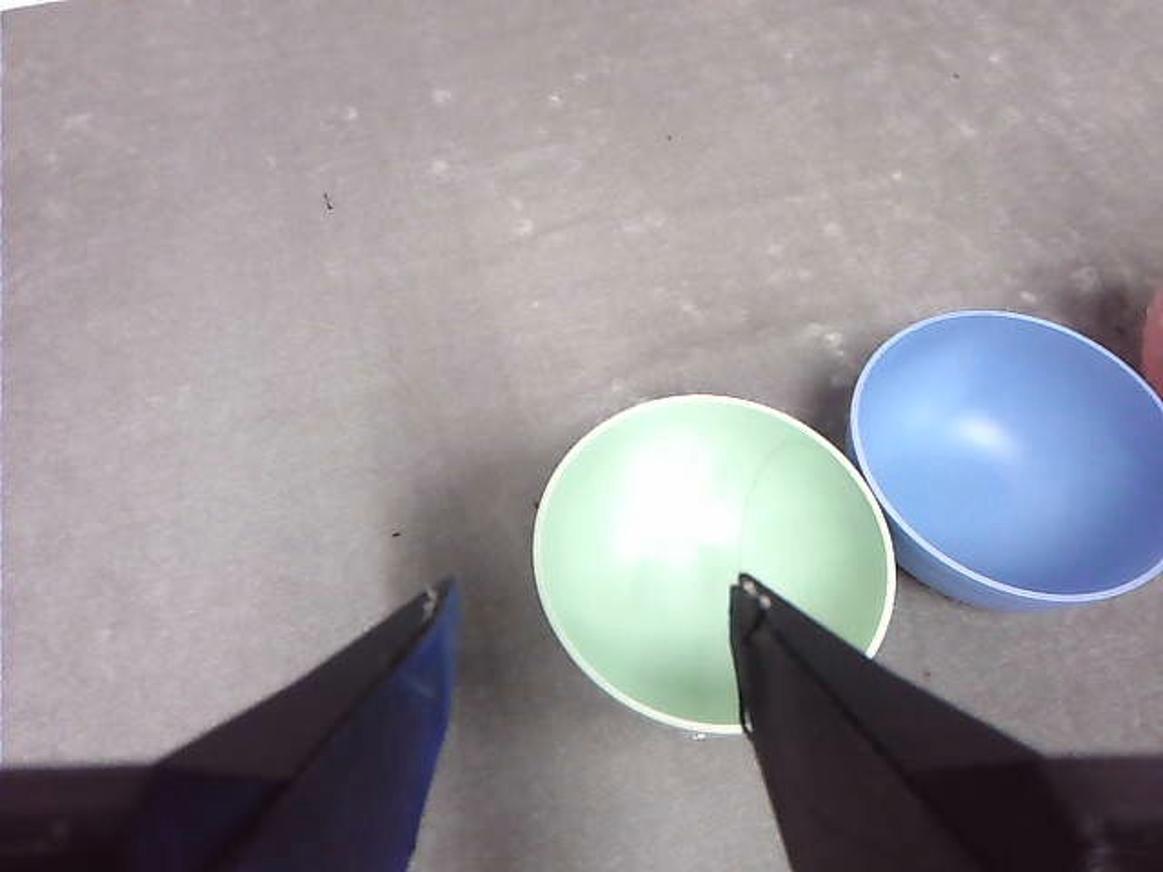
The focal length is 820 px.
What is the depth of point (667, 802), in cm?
36.5
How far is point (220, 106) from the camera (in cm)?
59.4
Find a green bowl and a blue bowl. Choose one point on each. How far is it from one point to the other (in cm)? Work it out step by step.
Green bowl: at (684, 495), depth ≈ 41.5 cm
Blue bowl: at (1007, 440), depth ≈ 43.6 cm
Gap in the image plane ≈ 17.4 cm
Depth gap = 43.6 − 41.5 = 2.1 cm
Distance = √(gap in the image plane² + depth gap²) = √(17.4² + 2.1²) = 17.5 cm
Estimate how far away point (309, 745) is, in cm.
8.2
